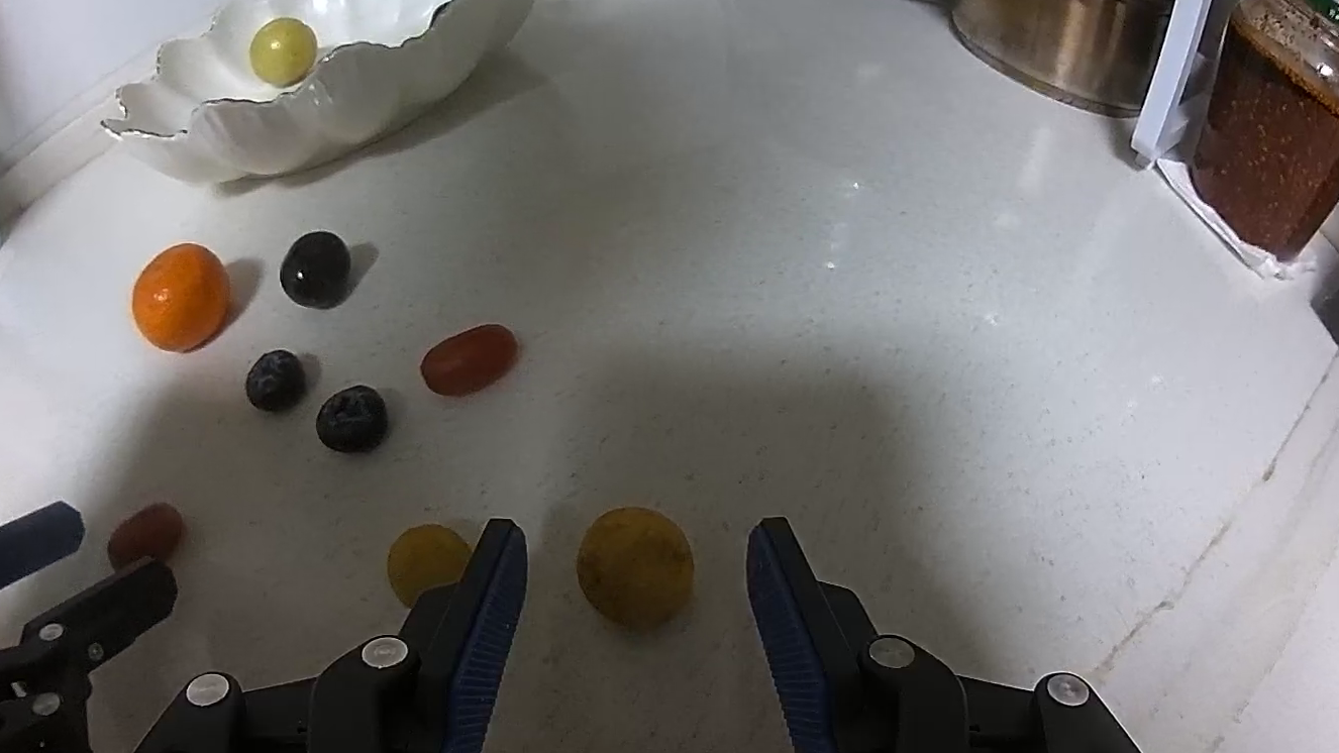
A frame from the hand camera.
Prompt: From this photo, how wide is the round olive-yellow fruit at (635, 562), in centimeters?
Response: approx. 2.6 centimeters

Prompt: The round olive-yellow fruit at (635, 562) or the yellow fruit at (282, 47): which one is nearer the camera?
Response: the round olive-yellow fruit

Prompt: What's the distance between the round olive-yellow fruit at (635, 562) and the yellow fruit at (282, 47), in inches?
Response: approx. 15.2 inches

